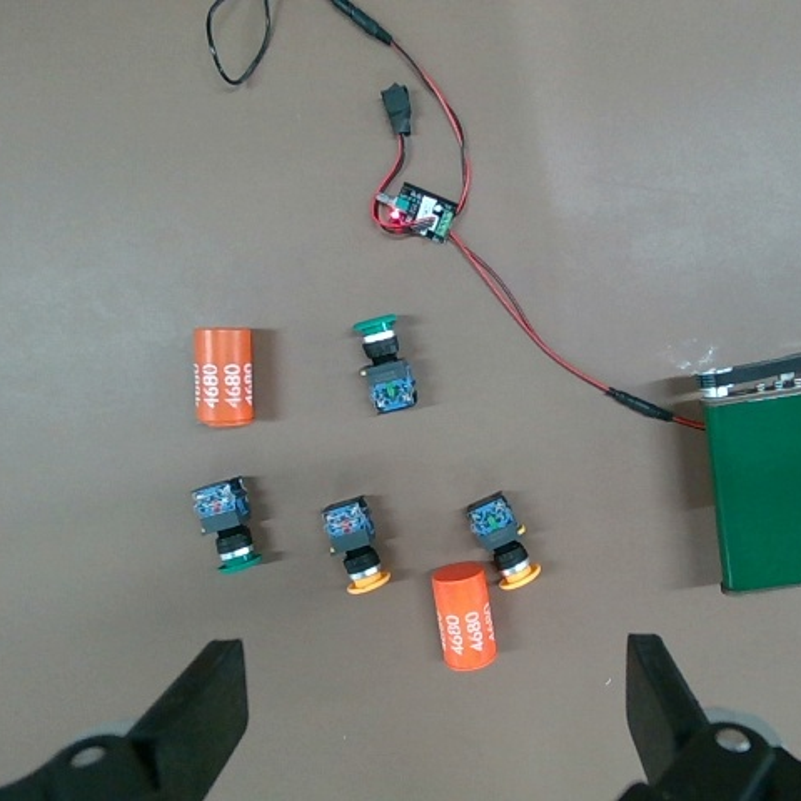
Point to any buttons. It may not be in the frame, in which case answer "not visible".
<379, 364>
